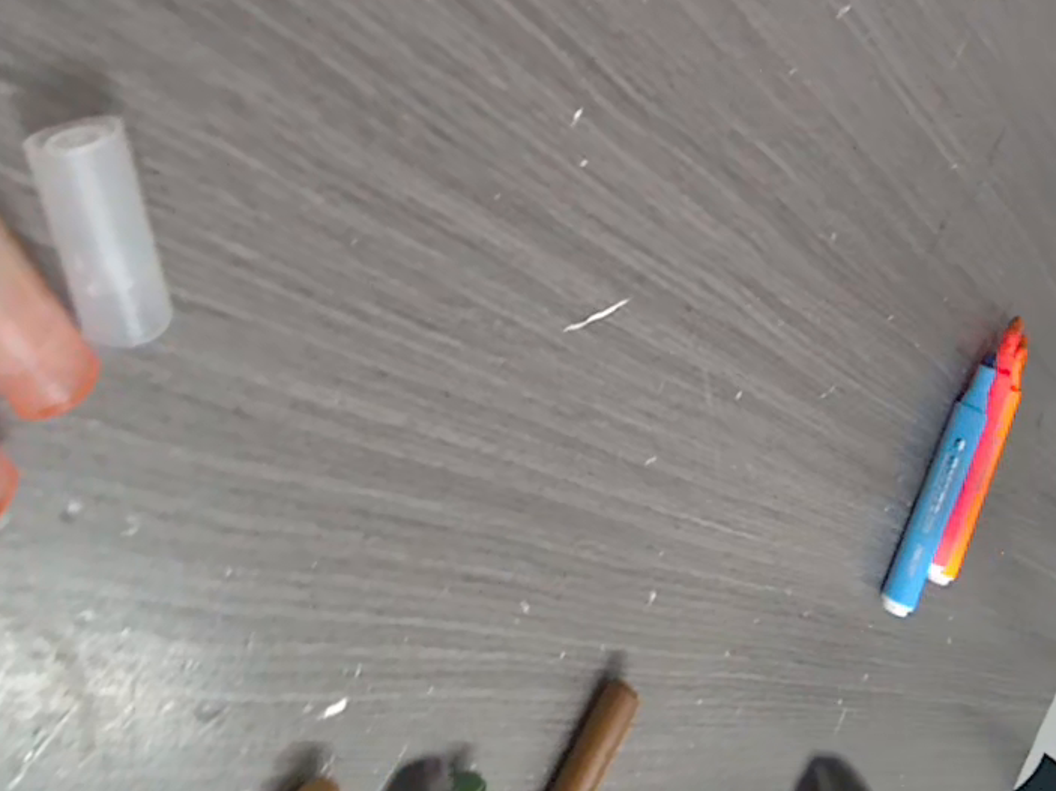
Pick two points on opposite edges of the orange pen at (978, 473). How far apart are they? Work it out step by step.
Actual size ≈ 12.3 cm
Edge pixels: (944, 584), (1024, 327)
Size in the image = √((1024 − 944)² + (584 − 327)²) = 269 px
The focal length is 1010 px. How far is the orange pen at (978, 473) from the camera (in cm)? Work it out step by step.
Distance = focal length × actual size / size in the image = 1010 × 12.3 / 269 = 46.2 cm
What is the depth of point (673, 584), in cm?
35.0
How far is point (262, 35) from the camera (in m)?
0.194
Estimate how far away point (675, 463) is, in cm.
33.2
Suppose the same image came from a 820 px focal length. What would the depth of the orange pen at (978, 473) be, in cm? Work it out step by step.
Distance = focal length × actual size / size in the image = 820 × 12.3 / 269 = 37.5 cm
